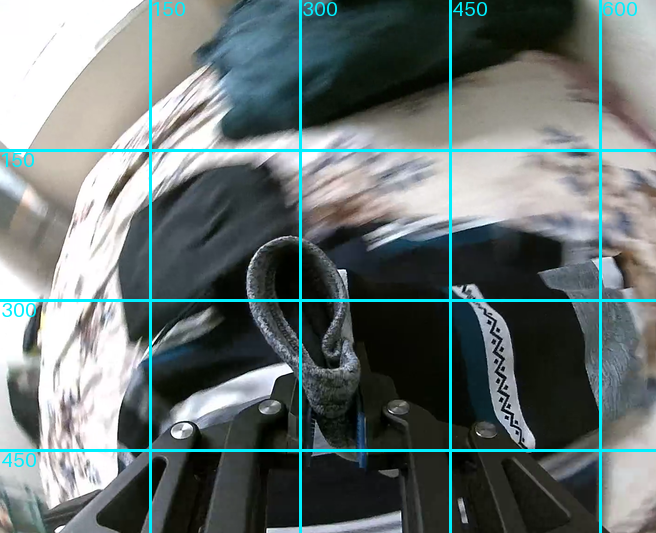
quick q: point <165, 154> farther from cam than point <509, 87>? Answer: yes
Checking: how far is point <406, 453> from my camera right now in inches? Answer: roughly 2.4 inches
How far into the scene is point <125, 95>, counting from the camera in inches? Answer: roughly 40.2 inches
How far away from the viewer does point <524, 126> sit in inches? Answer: roughly 10.7 inches
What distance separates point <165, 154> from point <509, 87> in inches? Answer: roughly 28.5 inches
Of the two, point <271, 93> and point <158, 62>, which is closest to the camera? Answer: point <271, 93>
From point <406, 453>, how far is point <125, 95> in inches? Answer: roughly 67.4 inches
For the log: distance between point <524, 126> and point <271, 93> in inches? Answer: roughly 13.8 inches
